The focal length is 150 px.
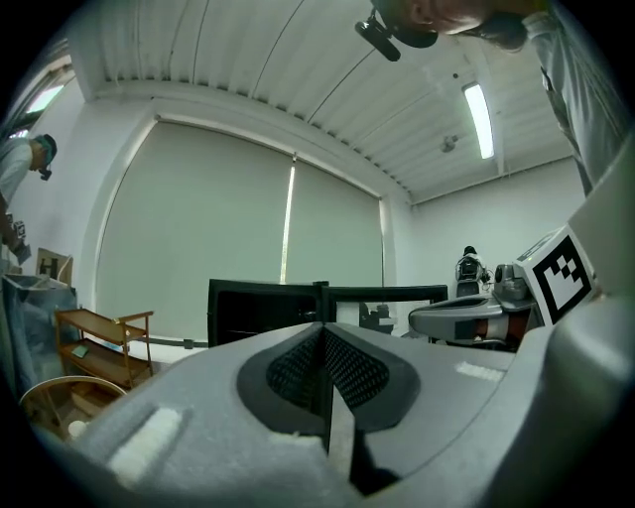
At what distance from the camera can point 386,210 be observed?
2.56 metres

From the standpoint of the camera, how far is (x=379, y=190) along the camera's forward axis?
2486mm

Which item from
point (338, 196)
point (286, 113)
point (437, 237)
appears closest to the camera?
point (286, 113)

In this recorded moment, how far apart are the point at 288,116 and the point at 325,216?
132.4 centimetres

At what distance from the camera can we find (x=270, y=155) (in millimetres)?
1529

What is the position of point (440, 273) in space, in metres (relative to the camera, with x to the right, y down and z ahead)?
(2.347, 0.419, 2.438)

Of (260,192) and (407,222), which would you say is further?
(407,222)

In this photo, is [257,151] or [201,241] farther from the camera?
[257,151]

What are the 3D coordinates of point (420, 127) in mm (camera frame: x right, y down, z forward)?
(1317, -1623, 1392)

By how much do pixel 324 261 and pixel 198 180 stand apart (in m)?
1.57

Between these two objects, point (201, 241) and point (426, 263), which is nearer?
point (201, 241)

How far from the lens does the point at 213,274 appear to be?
3.660ft

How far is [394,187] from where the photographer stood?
256.6 centimetres

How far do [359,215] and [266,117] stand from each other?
5.918 feet

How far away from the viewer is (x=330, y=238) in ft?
6.13

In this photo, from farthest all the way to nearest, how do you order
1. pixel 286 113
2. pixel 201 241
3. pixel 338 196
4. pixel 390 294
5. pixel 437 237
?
1. pixel 437 237
2. pixel 338 196
3. pixel 286 113
4. pixel 201 241
5. pixel 390 294

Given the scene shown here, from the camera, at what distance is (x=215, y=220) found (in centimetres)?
116.5

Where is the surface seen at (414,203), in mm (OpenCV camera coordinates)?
(2105, -1062, 2914)

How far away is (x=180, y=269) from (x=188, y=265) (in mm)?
75

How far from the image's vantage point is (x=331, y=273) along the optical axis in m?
1.82

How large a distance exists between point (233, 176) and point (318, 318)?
1533mm

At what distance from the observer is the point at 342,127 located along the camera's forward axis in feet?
5.22

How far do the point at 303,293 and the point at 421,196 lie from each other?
3502mm
